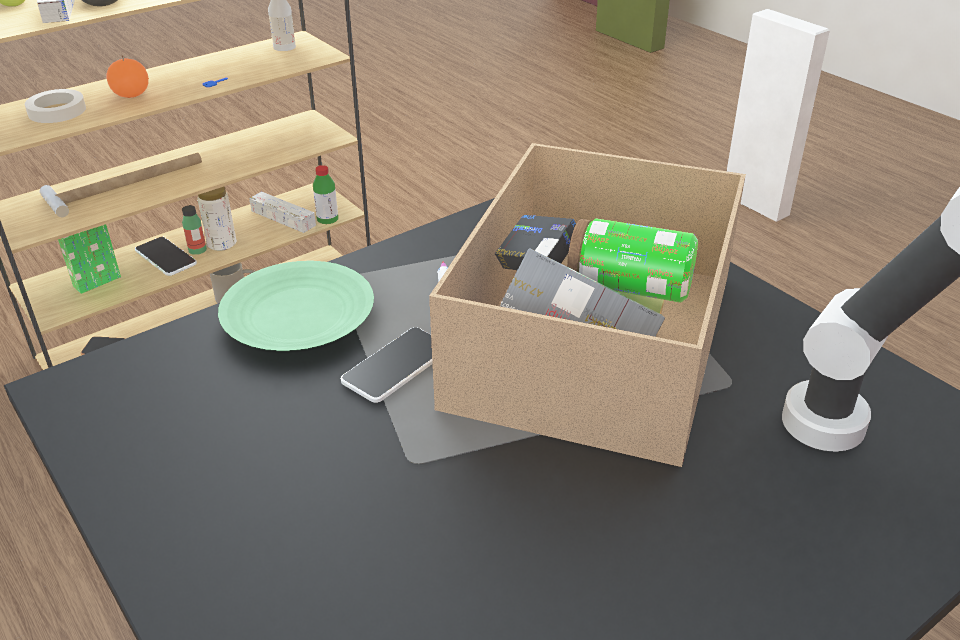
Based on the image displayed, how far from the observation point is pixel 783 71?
8.199 feet

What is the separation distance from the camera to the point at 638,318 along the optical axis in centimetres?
107.9

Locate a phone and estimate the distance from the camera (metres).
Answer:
[391, 366], 1.200 metres

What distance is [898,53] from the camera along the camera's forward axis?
10.964ft

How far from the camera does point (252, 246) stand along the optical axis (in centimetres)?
223.4

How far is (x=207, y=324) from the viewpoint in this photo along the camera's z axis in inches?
50.84

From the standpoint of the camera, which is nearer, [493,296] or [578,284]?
[578,284]

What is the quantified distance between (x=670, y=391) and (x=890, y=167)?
2319mm

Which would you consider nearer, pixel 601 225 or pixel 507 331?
pixel 507 331

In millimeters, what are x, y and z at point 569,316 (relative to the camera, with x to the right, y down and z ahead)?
(103, -4, 1086)

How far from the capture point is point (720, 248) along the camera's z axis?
1337 mm

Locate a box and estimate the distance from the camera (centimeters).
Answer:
[537, 238], 117.1 centimeters

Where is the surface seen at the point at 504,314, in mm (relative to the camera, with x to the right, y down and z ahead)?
(27, -6, 1024)

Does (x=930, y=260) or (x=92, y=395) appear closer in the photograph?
(x=930, y=260)

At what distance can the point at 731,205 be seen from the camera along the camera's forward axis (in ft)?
4.245

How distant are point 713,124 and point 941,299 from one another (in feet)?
3.634

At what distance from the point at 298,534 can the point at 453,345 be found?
26.7cm

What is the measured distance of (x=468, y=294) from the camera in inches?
45.99

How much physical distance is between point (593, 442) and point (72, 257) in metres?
1.406
